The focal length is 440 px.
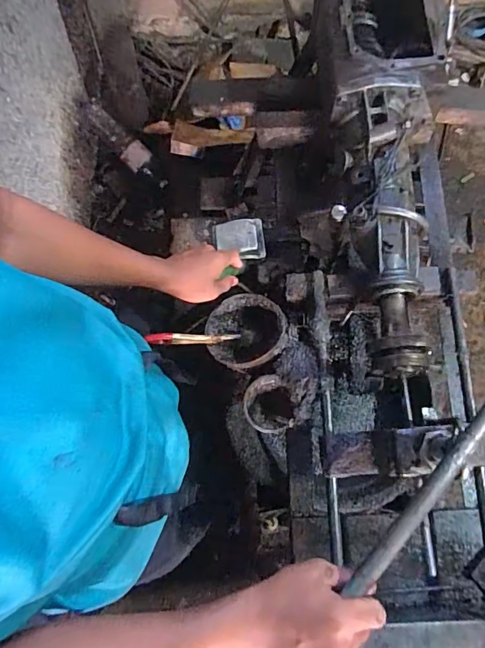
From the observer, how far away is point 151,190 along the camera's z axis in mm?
1518

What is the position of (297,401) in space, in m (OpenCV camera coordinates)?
(0.087, 0.115, 0.653)

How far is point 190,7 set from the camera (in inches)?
63.52

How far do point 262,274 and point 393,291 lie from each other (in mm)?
248

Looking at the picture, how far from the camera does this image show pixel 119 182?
1519 mm

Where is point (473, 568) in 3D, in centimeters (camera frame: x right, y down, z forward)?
(33.4, 35.0, 61.1)

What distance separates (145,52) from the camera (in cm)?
171.5

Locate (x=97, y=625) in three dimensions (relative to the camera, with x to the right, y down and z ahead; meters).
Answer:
(-0.120, 0.256, 0.381)

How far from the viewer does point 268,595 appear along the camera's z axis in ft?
1.281

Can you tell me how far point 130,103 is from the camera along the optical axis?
154.8 cm

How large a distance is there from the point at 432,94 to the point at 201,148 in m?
0.861

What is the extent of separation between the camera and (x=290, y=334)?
2.221ft

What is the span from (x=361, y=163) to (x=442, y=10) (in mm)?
269

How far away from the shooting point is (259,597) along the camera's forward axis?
390 millimetres

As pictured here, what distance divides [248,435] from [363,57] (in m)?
0.789

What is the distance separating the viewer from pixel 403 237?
0.620 metres

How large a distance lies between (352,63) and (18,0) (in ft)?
3.080
